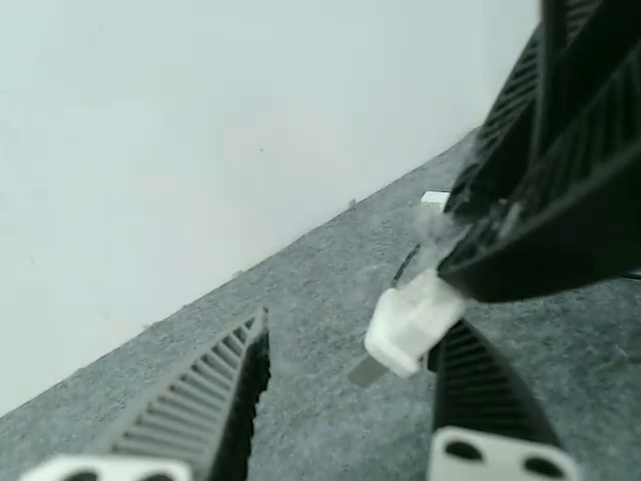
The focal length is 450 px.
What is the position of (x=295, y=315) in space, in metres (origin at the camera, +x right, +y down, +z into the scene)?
(-0.022, 0.070, 0.434)

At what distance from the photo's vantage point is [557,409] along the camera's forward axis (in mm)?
285

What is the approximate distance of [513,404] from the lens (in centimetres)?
8.6

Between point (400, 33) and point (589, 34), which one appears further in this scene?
point (400, 33)

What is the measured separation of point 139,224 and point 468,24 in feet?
1.578

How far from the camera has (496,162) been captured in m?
0.110

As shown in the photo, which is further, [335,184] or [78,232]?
[335,184]

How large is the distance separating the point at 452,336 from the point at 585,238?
5.4 cm

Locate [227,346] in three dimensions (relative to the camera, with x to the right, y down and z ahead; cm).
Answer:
(-2.2, 2.5, 10.8)

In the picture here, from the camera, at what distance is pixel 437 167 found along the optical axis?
2.105ft

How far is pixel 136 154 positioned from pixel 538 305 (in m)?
0.379

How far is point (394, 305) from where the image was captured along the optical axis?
0.412ft

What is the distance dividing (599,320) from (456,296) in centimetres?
28.8

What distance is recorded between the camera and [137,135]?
1.379 ft

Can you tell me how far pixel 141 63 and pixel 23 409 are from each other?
332mm

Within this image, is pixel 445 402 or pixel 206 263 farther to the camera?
pixel 206 263

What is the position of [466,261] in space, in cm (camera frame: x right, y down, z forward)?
(3.1, 0.4, 9.5)

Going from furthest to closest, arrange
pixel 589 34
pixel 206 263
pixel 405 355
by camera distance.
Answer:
1. pixel 206 263
2. pixel 405 355
3. pixel 589 34

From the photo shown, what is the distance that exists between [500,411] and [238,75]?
0.434 meters

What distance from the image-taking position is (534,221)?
7.5 centimetres

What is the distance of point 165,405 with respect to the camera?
0.291ft

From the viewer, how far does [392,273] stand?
18.00 inches

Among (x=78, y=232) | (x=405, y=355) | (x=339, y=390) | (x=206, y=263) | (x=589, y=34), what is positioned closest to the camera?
(x=589, y=34)
